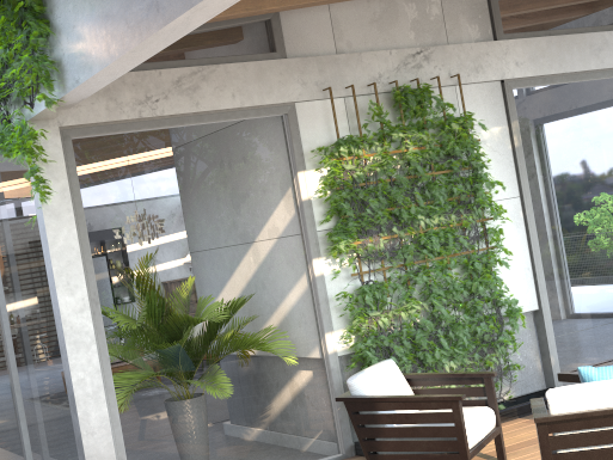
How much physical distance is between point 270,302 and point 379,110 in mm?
1640

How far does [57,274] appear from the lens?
6.82m

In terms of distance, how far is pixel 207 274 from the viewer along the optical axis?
7.42m

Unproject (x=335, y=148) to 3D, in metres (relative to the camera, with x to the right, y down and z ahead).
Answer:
(0.21, -0.60, 7.83)

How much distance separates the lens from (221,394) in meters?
7.39

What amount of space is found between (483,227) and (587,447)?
11.5 feet

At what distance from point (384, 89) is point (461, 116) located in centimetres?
69

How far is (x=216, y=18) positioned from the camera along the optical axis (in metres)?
7.05

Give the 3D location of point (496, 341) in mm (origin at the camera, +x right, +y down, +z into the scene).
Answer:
(1478, 870, 8373)

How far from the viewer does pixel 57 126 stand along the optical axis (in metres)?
6.91

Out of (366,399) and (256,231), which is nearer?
(366,399)

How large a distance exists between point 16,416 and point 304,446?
7.82ft

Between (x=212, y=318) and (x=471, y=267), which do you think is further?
(x=471, y=267)

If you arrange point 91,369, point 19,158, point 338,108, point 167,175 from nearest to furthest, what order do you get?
point 19,158 < point 91,369 < point 167,175 < point 338,108

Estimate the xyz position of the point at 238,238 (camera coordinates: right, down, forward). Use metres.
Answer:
(-0.49, 0.06, 7.56)

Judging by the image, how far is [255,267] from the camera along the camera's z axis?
25.0 feet

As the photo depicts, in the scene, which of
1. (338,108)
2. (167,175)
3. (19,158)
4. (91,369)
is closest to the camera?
(19,158)

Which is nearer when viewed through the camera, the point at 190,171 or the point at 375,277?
the point at 190,171

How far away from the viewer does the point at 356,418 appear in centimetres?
655

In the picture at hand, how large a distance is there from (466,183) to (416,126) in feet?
2.03

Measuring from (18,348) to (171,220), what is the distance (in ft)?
6.29

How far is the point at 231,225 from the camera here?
7543 mm

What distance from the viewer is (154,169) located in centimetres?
729
